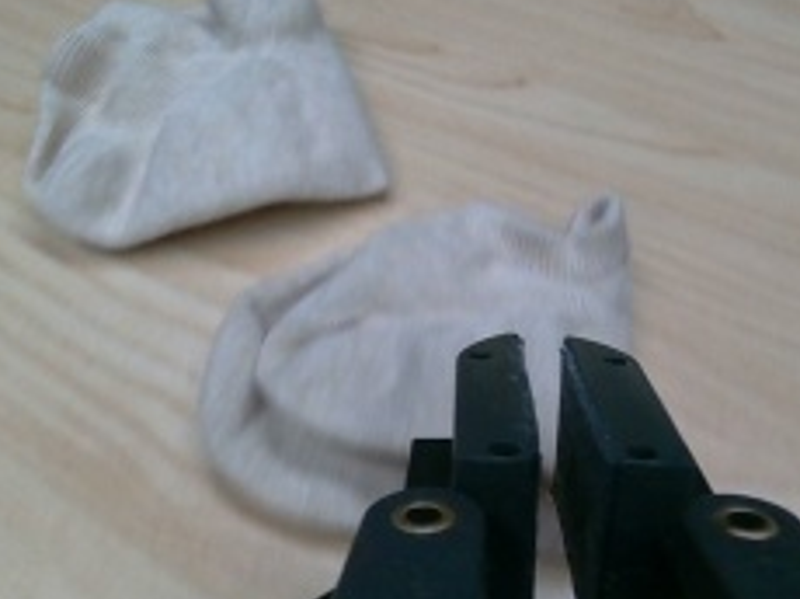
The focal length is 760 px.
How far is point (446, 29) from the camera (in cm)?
25.5
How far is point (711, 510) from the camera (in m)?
0.073
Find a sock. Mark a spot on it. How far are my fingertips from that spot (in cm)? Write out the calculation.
Where the fingertips would meet: at (538, 419), depth ≈ 11.2 cm
Sock: at (206, 123), depth ≈ 19.4 cm
Ahead = object depth − fingertip depth = 19.4 − 11.2 = 8.2 cm
Right of the fingertips ≈ -7.9 cm
Down from the fingertips ≈ -7.1 cm
Straight-line distance = √(ahead² + right² + down²) = √(8.2² + (-7.9)² + (-7.1)²) = 13.4 cm
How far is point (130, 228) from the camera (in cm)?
18.5
